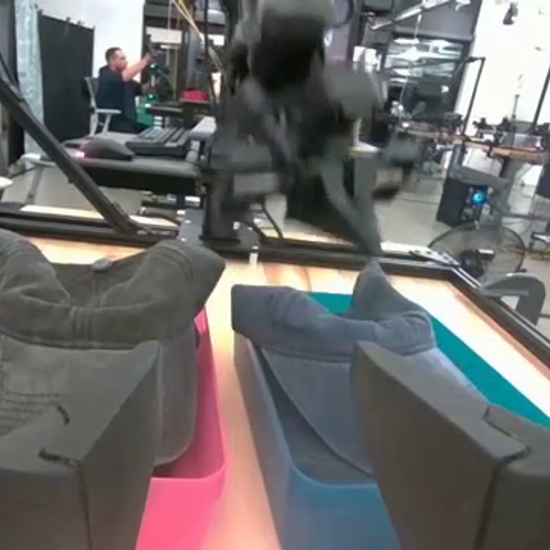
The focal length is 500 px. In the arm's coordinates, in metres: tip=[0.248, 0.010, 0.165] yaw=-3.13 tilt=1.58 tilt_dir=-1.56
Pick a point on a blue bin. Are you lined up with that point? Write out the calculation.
Blue bin: at (326, 498)
Going straight down, the gripper lands: below the image
Gap right in the image ≈ 0.063 m
Gap up in the image ≈ 0.110 m
Image right, in the arm's axes = (cos(yaw), sin(yaw)) = (cos(-3.13), sin(-3.13)) = (-1.000, -0.012)
Image up, in the arm's axes = (-sin(yaw), cos(yaw)) = (0.012, -1.000)
Move = gap right * image right + gap up * image up = 0.063 * (-1.000, -0.012) + 0.110 * (0.012, -1.000) = (-0.062, -0.111) m
New position = tip + move = (0.248, 0.010) + (-0.062, -0.111) = (0.186, -0.101) m
Distance to move = sqrt((-0.062)^2 + (-0.111)^2) = 0.127 m
Lined up (within 0.02 m)? 0.127 >= 0.02, so no
